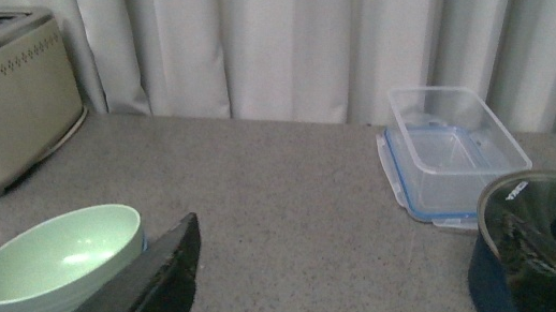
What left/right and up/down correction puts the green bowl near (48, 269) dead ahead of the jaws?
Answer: Left 249 millimetres; down 245 millimetres.
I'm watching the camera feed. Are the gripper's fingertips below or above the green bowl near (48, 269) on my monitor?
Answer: Above.
